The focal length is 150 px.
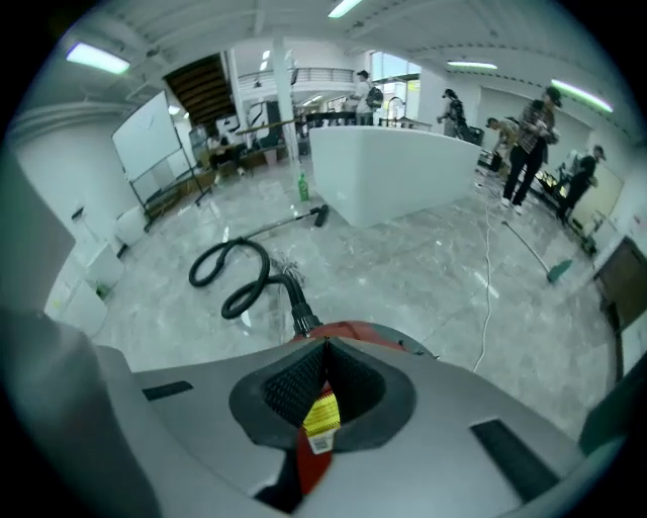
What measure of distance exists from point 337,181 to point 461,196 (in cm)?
131.9

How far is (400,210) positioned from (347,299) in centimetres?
75.9

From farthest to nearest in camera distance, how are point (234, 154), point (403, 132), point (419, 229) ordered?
point (234, 154)
point (419, 229)
point (403, 132)

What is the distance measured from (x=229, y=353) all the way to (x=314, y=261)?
596 millimetres

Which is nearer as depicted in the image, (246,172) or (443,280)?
(443,280)

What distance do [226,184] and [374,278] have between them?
282.1cm

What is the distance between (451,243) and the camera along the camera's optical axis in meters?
0.812

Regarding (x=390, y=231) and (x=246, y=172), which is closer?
(x=390, y=231)

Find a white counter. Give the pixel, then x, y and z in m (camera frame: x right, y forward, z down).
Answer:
[393, 172], at (0.373, 0.752, -0.505)

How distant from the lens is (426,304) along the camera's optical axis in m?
0.588

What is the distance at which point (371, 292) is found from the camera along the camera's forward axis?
25.99 inches

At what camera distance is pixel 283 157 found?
9.598 ft

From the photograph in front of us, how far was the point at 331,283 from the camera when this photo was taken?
28.18 inches

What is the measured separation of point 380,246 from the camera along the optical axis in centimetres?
84.5

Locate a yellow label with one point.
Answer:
[320, 416]

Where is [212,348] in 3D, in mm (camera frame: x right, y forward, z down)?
(-510, 533, 384)

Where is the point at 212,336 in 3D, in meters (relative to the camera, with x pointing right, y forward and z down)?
(-0.531, 0.571, 0.344)

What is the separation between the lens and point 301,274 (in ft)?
2.529

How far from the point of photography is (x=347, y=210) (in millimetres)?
977
